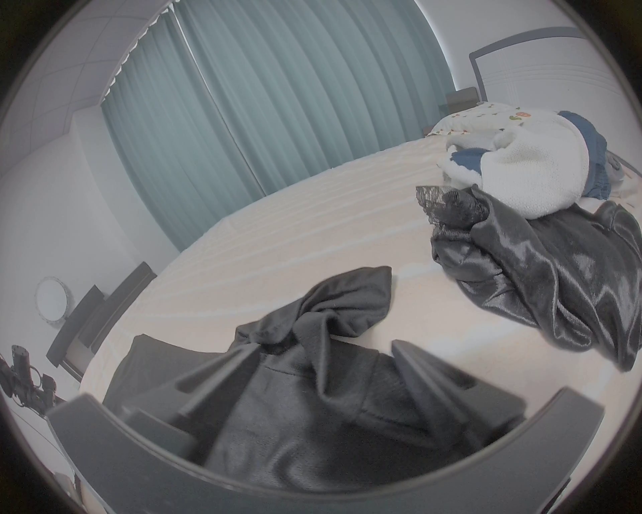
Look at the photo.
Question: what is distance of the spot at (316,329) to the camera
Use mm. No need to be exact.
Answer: 110 millimetres.

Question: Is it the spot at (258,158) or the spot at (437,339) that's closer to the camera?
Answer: The spot at (437,339).

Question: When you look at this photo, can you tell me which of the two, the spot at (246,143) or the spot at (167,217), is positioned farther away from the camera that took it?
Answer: The spot at (167,217).

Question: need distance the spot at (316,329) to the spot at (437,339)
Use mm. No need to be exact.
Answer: 81 millimetres.

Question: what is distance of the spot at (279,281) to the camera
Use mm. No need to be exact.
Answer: 224 millimetres.

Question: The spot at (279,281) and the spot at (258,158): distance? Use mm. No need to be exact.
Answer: 1390 millimetres.

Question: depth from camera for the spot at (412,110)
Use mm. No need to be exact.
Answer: 920 millimetres.

